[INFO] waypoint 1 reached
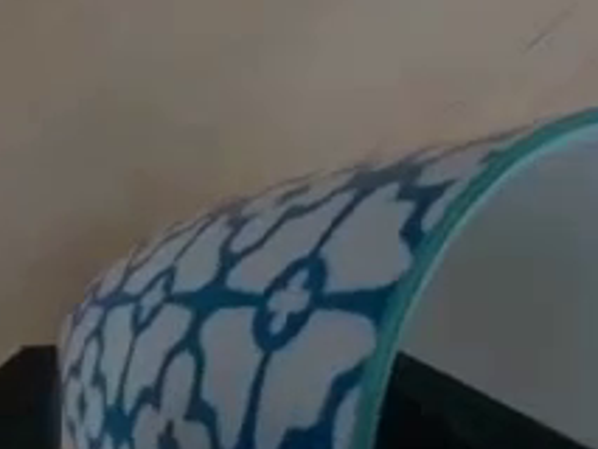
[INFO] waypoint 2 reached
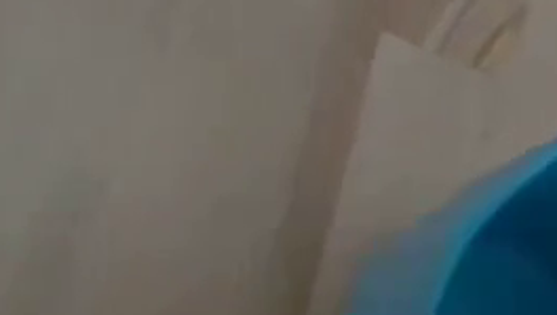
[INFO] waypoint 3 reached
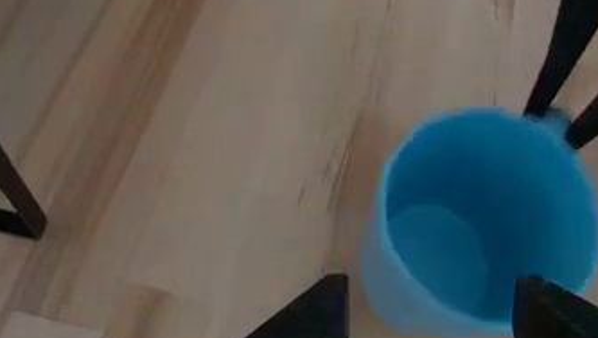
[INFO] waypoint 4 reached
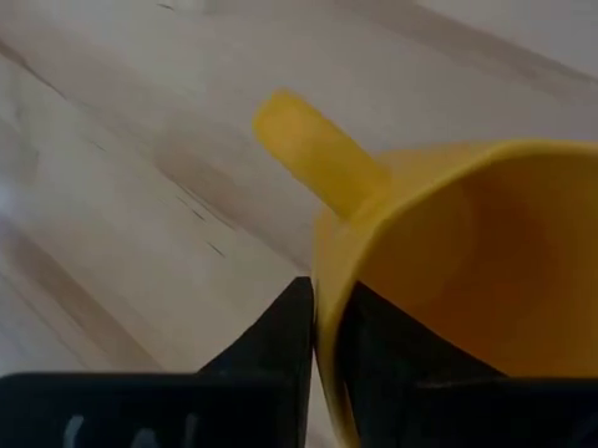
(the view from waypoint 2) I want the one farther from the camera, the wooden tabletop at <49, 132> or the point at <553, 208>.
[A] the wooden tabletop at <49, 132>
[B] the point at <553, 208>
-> A
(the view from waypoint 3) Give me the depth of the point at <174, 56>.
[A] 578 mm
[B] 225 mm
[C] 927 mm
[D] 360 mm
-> D
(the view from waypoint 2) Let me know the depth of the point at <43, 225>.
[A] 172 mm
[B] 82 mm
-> A
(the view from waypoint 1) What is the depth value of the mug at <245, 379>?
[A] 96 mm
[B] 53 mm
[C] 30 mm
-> A
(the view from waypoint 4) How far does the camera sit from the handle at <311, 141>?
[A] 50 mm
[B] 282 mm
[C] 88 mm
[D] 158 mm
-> C
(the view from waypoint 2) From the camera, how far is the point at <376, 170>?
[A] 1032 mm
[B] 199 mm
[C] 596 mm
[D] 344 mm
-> B
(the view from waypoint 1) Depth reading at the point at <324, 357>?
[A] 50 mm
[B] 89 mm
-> B
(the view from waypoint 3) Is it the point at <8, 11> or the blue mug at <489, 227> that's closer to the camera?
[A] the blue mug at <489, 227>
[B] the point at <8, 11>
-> A
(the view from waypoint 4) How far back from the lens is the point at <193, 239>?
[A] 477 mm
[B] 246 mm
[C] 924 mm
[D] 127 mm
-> B
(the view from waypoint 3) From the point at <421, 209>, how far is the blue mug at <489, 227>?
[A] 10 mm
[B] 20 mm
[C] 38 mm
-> C
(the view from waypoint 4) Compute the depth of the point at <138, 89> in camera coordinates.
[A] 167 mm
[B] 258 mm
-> B
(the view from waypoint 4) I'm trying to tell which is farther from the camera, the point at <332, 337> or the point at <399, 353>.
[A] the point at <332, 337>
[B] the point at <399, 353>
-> A
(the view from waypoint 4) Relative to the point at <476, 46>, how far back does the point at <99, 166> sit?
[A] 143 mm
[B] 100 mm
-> B
